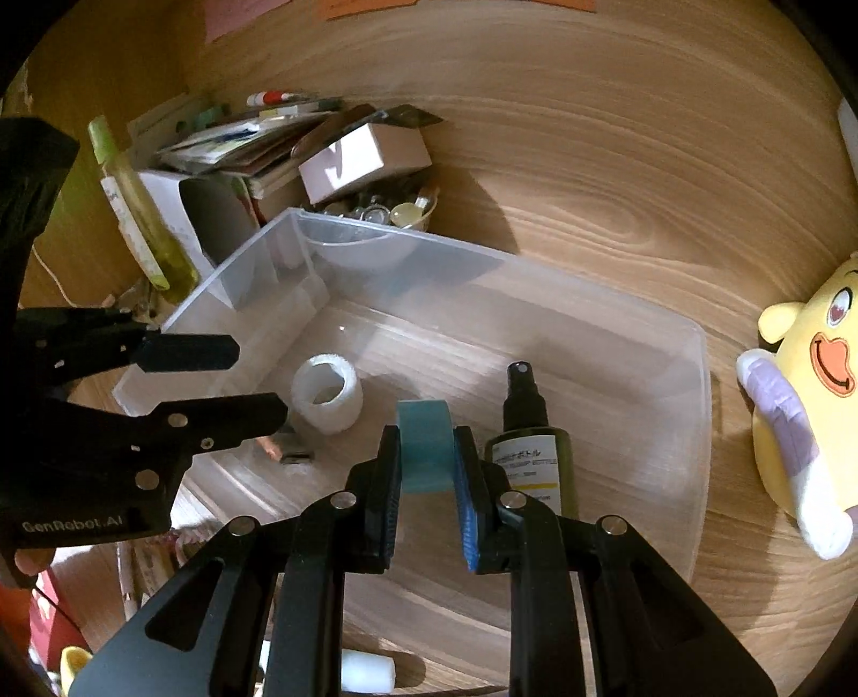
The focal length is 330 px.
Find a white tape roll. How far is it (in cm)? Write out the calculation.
Pixel: (326, 385)
Endpoints: (305, 418), (353, 366)
Size in pixels = sqrt((353 - 305)^2 + (418 - 366)^2) = 71 px
Actual size: about 3.8 cm
Depth = focal length * actual size / size in pixels = 330 * 3.8 / 71 = 17.7 cm
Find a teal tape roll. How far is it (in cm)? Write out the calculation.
Pixel: (424, 422)
Endpoints: (423, 400), (430, 492)
Size in pixels = sqrt((430 - 423)^2 + (492 - 400)^2) = 92 px
Actual size: about 3.5 cm
Depth = focal length * actual size / size in pixels = 330 * 3.5 / 92 = 12.6 cm
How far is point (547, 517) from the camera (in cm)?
6.8
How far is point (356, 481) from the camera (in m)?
0.09
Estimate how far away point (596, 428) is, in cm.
17.2
